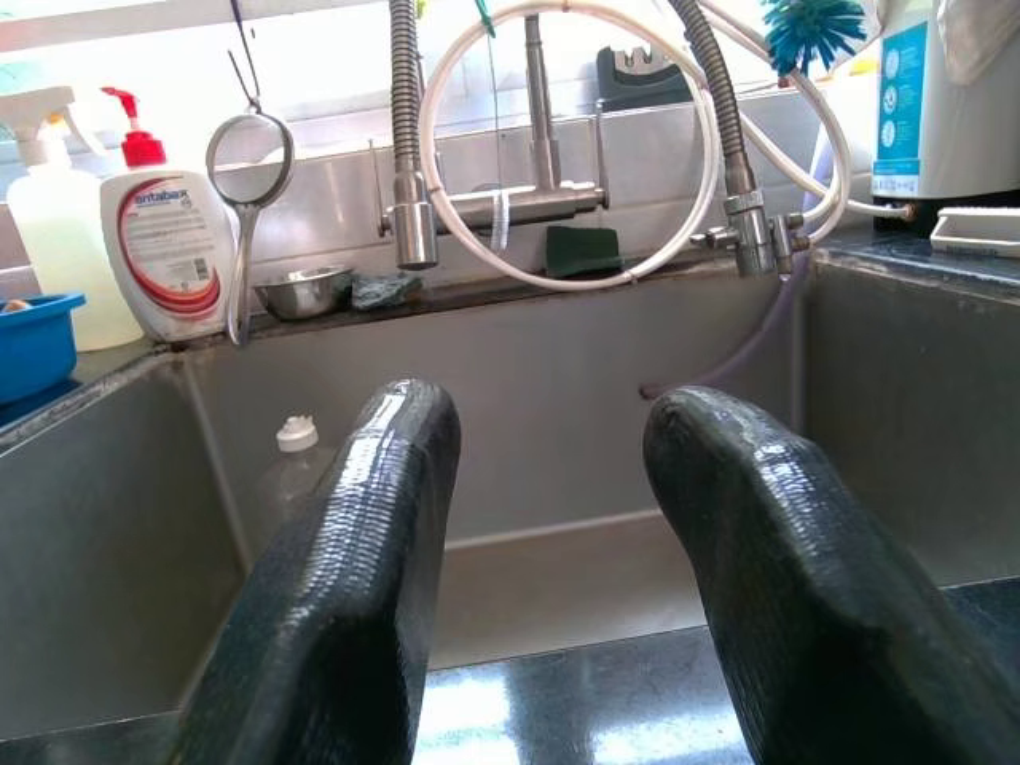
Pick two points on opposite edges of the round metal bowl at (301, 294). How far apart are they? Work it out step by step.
Real size ≈ 7.0 cm
Opposite edges: (263, 302), (350, 285)
Apparent size = sqrt((350 - 263)^2 + (302 - 285)^2) = 89 px
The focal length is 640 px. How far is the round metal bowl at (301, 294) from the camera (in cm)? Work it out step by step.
Distance = focal length * real size / apparent size = 640 * 7.0 / 89 = 50.3 cm
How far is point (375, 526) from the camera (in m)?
0.062
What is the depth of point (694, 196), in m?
0.562
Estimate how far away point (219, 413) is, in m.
0.525
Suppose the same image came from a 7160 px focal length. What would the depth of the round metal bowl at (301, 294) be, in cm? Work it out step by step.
Distance = focal length * real size / apparent size = 7160 * 7.0 / 89 = 563.1 cm
